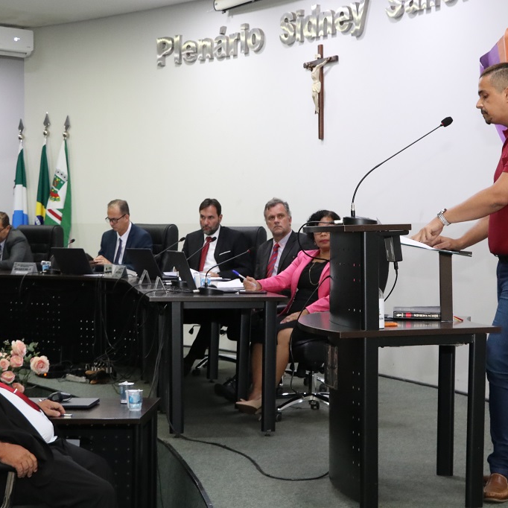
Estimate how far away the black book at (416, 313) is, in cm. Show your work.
Edge pixels: (392, 313), (440, 313)
Actual size parallel to the image plane ≈ 17.0 cm
Apparent size = 440 − 392 = 48 px
Focal length ≈ 770 px
Depth = focal length × actual size / apparent size = 770 × 17.0 / 48 = 272.7 cm
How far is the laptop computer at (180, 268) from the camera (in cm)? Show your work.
Edge pixels: (173, 251), (189, 289)
Actual size parallel to the image plane ≈ 21.6 cm
Apparent size = √((189 − 173)² + (289 − 251)²) = 41 px
Depth = focal length × actual size / apparent size = 770 × 21.6 / 41 = 405.7 cm
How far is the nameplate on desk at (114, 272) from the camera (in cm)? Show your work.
Edge pixels: (103, 270), (127, 272)
Actual size parallel to the image plane ≈ 16.5 cm
Apparent size = √((127 − 103)² + (272 − 270)²) = 24 px
Depth = focal length × actual size / apparent size = 770 × 16.5 / 24 = 529.4 cm
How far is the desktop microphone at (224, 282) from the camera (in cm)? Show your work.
Edge pixels: (192, 275), (250, 251)
Actual size parallel to the image plane ≈ 31.6 cm
Apparent size = √((250 − 192)² + (275 − 251)²) = 63 px
Depth = focal length × actual size / apparent size = 770 × 31.6 / 63 = 386.2 cm
